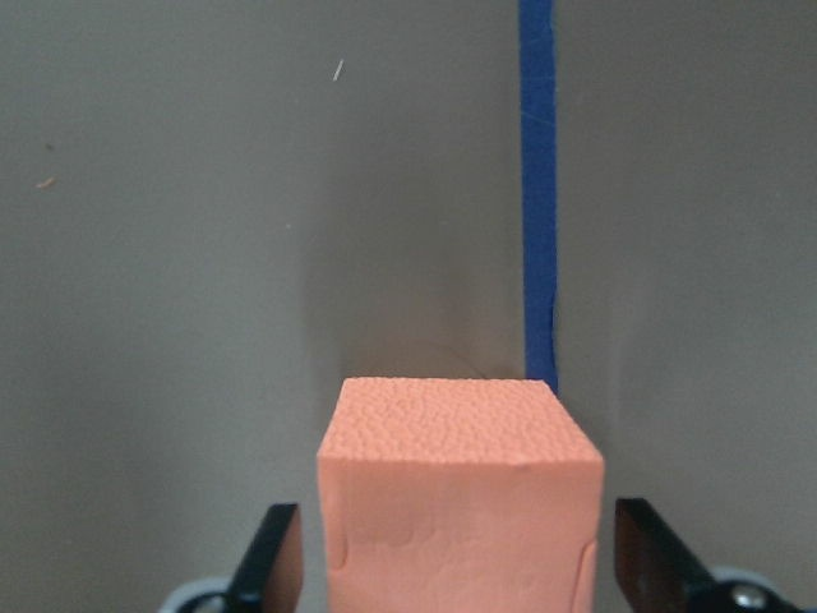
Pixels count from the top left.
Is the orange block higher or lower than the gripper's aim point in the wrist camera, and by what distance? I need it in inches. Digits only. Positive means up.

1.0

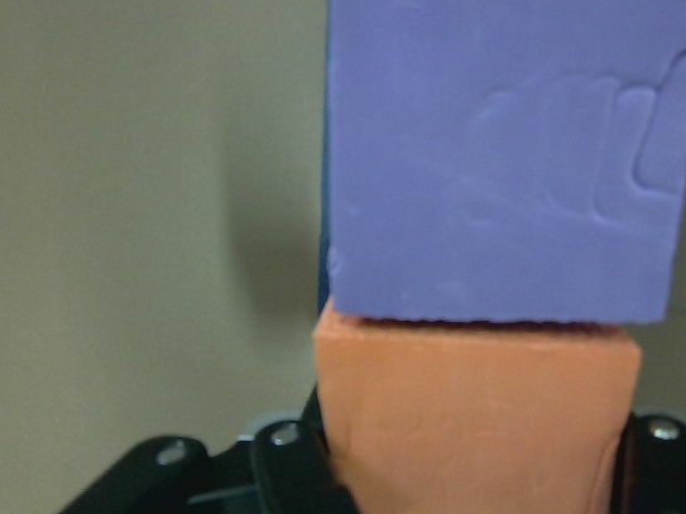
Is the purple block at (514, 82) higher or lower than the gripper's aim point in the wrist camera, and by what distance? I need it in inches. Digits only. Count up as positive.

2.9

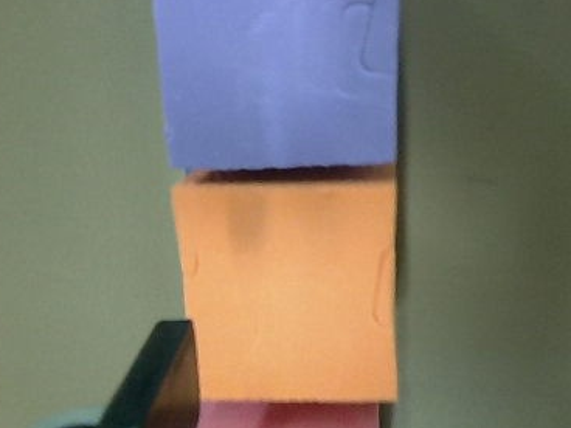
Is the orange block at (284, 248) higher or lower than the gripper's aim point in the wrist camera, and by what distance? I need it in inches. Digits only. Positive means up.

0.6

